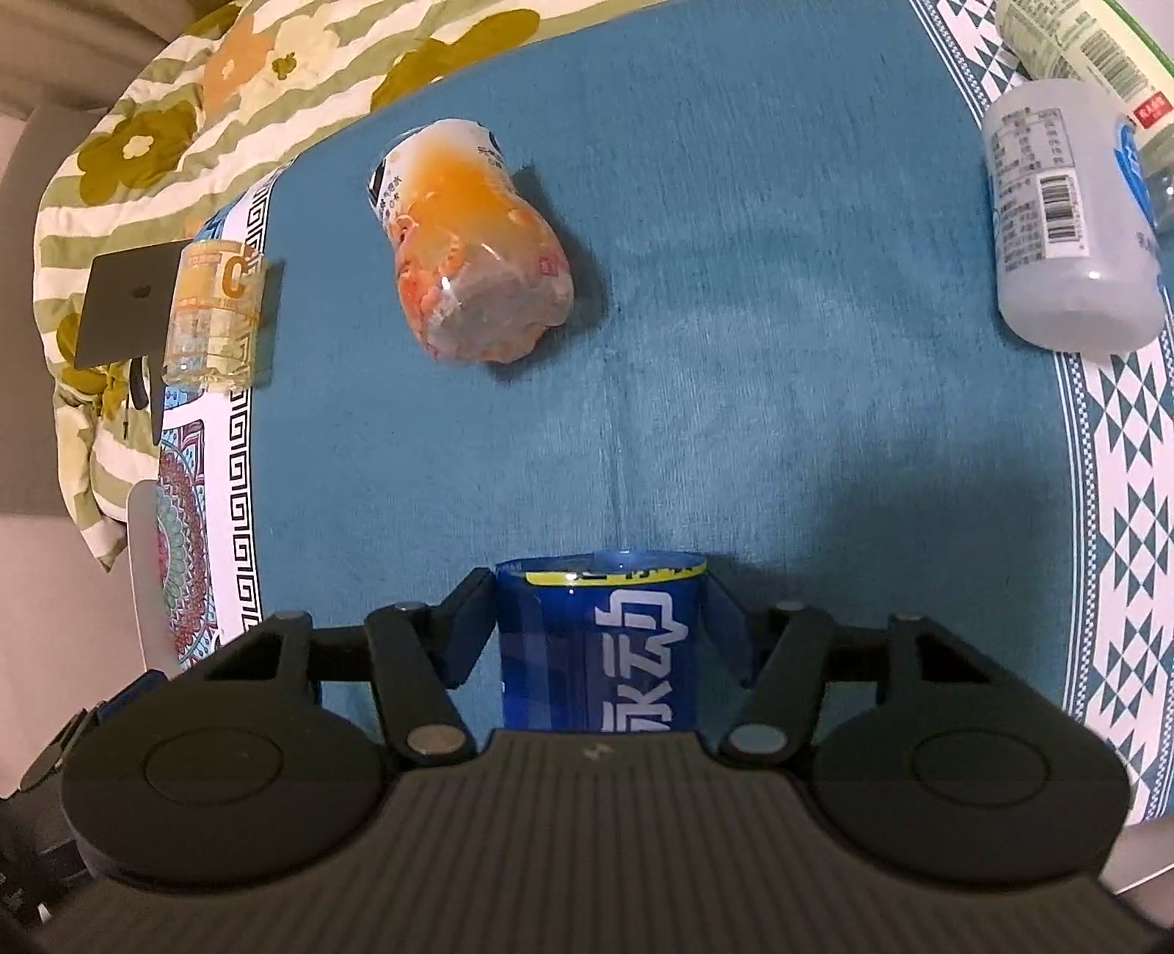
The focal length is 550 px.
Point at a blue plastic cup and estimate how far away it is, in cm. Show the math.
Pixel: (596, 630)
Opposite edges: (500, 644), (695, 639)
Size in the image = √((695 − 500)² + (644 − 639)²) = 195 px
Real size ≈ 4.8 cm
Depth = focal length × real size ÷ size in the image = 550 × 4.8 ÷ 195 = 13.5 cm
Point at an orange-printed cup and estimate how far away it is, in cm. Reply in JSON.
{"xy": [483, 276], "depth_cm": 15.7}
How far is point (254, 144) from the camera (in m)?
0.61
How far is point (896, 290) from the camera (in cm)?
16.1
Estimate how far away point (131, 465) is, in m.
0.70
